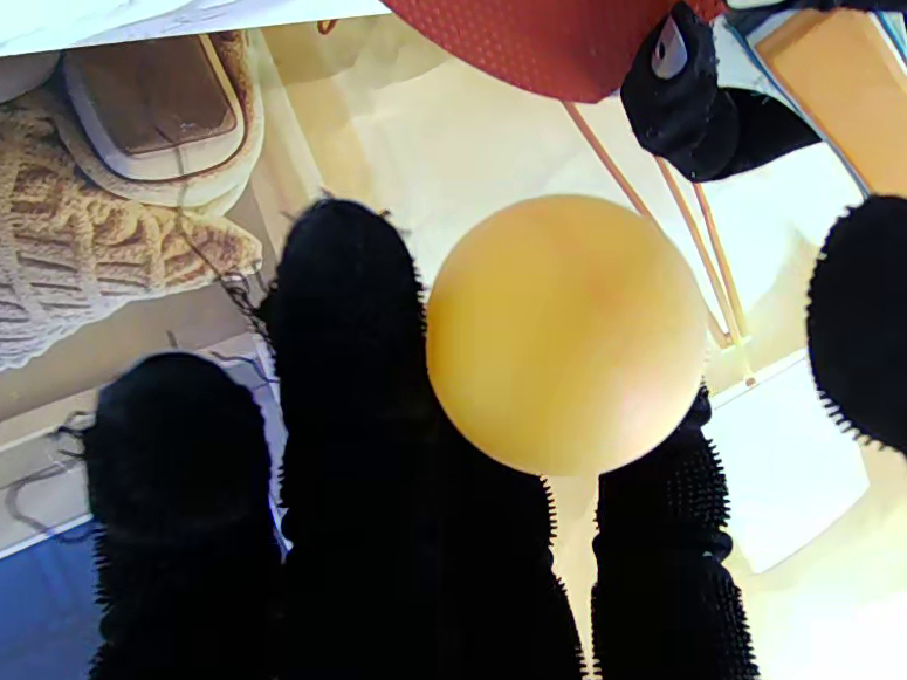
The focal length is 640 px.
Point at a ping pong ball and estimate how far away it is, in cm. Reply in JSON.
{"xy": [565, 302], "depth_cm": 9.0}
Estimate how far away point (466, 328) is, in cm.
9.2
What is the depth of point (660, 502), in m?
0.118
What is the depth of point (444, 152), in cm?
53.5
